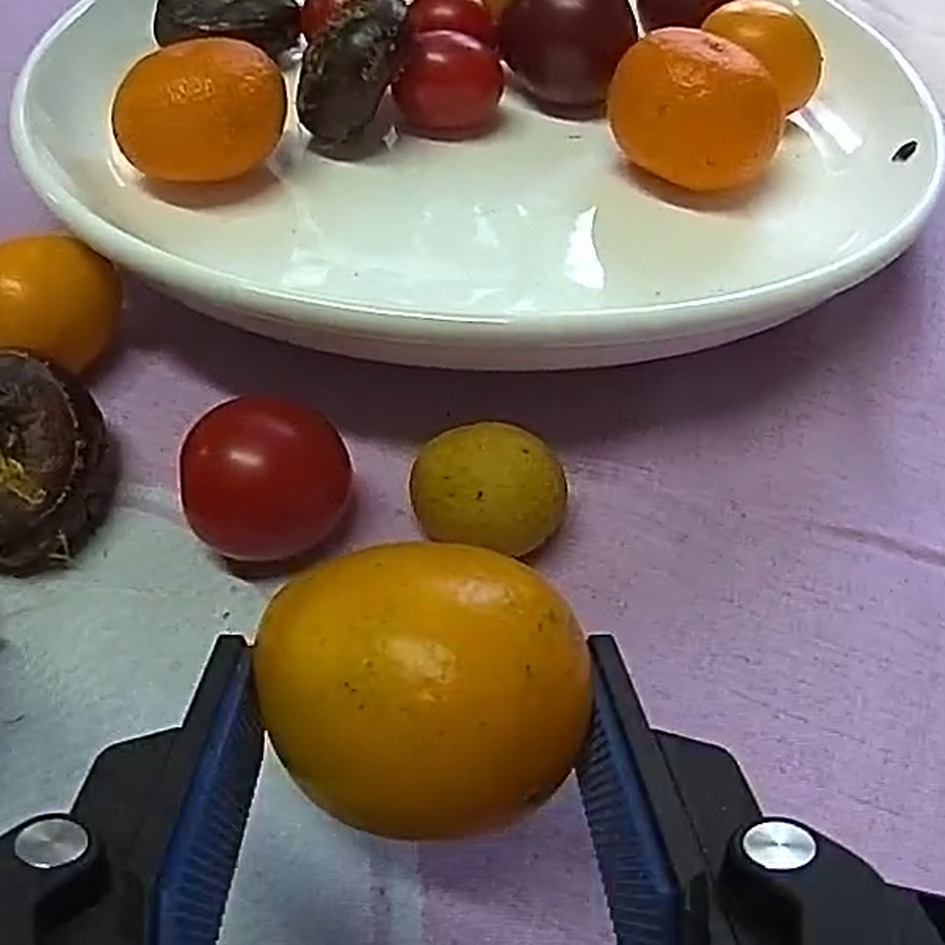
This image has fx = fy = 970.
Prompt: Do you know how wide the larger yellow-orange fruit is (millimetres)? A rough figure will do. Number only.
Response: 37

